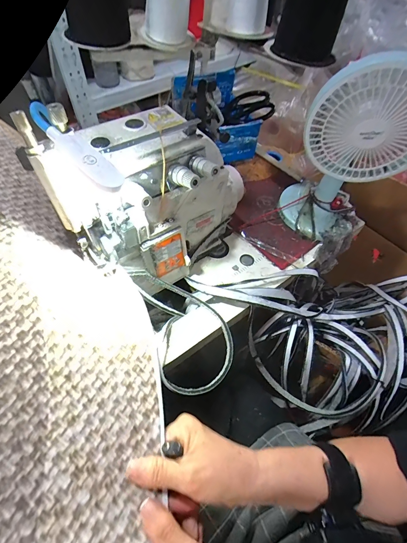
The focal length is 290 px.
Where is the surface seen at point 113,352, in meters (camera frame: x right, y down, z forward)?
(-0.094, 0.084, 0.300)

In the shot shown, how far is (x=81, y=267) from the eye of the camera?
14.14 inches

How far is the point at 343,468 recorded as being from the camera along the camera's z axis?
288 mm

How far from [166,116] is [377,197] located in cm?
81.5

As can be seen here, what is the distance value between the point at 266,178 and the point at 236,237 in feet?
0.645

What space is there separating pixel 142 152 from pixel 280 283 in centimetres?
31.6

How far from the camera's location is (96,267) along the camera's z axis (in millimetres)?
366

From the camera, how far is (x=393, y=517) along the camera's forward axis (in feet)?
0.949

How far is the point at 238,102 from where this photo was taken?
69.4 cm

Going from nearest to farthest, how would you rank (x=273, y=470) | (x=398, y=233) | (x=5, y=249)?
(x=273, y=470), (x=5, y=249), (x=398, y=233)

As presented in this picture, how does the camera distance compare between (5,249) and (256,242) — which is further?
(256,242)

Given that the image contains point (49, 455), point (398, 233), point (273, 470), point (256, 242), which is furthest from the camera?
point (398, 233)

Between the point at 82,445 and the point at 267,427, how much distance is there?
344mm

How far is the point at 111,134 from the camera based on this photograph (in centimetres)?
36.4

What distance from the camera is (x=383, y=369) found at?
501 millimetres

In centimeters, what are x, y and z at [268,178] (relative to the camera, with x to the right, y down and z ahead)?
(15.0, -21.4, 66.4)

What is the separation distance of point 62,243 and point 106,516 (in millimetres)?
292

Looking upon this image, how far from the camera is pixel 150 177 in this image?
352 millimetres

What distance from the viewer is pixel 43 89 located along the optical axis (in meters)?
1.354

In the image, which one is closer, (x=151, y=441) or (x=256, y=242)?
(x=151, y=441)

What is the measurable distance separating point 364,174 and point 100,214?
1.407 feet

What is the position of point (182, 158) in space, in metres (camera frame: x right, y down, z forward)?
(-0.027, -0.146, 0.371)
